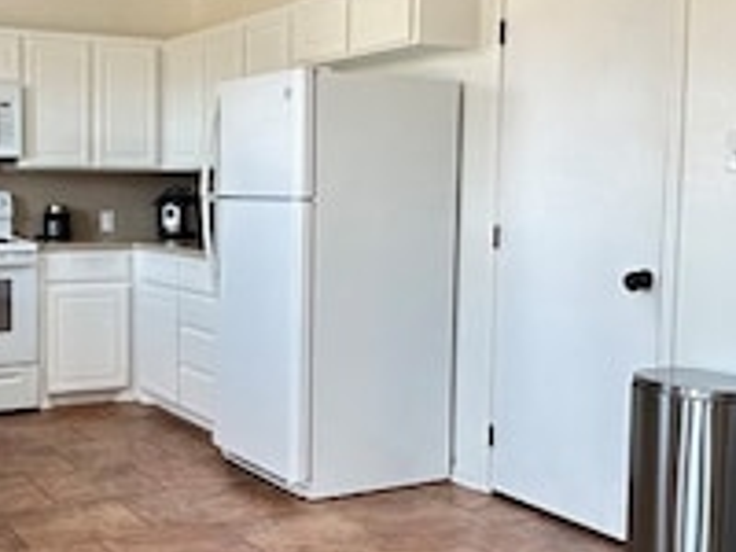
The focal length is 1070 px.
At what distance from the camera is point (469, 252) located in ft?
15.1

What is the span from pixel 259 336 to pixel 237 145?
843 mm

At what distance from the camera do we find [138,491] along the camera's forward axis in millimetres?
4419

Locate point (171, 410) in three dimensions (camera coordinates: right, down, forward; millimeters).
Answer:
(-1122, 756, 5940)

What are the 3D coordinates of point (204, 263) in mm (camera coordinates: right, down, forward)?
(-853, -65, 5432)

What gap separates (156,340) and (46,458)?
48.8 inches

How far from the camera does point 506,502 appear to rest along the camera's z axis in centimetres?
440

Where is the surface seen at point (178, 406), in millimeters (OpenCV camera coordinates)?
(-1055, 718, 5805)

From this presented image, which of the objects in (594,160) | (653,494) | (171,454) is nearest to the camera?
(653,494)

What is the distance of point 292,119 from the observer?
168 inches

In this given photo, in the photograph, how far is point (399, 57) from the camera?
4.77 meters

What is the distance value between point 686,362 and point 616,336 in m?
0.33

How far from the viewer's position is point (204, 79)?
6.08 m

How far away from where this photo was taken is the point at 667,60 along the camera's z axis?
3.68m

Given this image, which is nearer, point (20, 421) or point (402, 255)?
point (402, 255)

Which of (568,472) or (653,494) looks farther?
(568,472)

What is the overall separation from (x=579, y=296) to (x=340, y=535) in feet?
4.10

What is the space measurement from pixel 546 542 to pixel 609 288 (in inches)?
37.0

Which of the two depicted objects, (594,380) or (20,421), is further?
(20,421)

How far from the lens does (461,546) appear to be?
3.85 m

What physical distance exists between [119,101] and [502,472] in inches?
133

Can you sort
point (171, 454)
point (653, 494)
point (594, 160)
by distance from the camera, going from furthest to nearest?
point (171, 454), point (594, 160), point (653, 494)

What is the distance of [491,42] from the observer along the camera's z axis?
4400 millimetres
